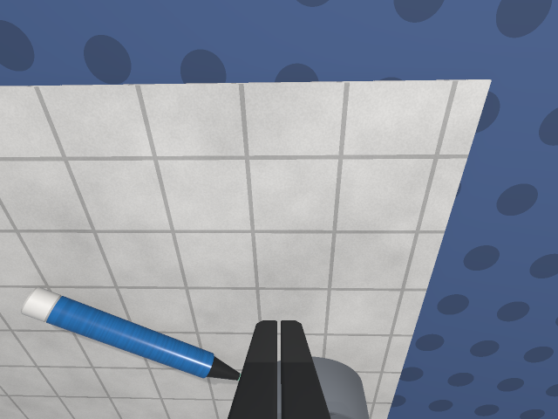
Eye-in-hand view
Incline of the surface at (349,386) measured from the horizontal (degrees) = 89
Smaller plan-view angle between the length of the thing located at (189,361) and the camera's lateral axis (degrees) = 32
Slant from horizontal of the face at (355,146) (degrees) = 0
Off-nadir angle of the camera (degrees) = 34
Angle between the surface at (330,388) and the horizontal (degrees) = 89
